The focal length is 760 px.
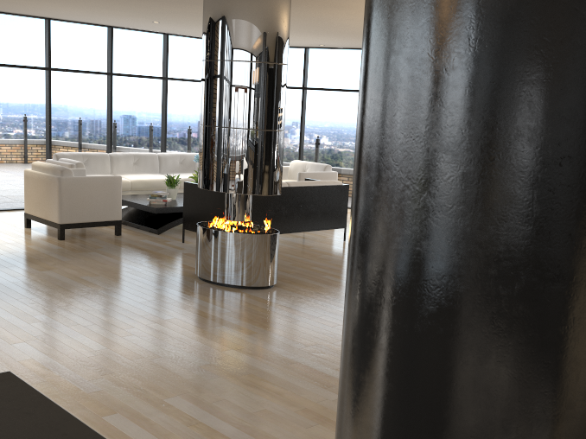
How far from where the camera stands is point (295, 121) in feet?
45.1

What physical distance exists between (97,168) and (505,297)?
33.4 feet

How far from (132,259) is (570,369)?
260 inches

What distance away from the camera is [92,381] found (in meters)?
4.63

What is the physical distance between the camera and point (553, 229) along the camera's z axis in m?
2.00

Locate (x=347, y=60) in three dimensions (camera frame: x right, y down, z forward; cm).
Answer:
(94, -272, 1318)

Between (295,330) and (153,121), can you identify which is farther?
(153,121)

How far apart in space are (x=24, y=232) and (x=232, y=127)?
3.81 meters

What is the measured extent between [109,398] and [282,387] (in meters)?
1.04

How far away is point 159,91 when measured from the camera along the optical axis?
12.5 metres

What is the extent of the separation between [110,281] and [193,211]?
2.11 m

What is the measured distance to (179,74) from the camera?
12741 millimetres

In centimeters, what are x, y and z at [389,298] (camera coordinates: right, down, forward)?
(27, 22, 215)

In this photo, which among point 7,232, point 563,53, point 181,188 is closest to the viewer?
point 563,53

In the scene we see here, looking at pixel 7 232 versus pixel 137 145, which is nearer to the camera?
pixel 7 232

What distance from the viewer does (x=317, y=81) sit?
1348 centimetres

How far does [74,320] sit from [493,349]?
4.45m

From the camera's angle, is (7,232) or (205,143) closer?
(205,143)

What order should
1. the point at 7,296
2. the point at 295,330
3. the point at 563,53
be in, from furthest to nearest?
the point at 7,296 > the point at 295,330 > the point at 563,53

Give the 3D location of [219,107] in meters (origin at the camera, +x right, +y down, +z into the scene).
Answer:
(-0.67, -1.01, 7.02)

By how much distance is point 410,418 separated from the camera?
214cm

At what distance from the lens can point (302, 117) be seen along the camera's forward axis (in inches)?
536

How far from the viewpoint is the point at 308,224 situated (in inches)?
378
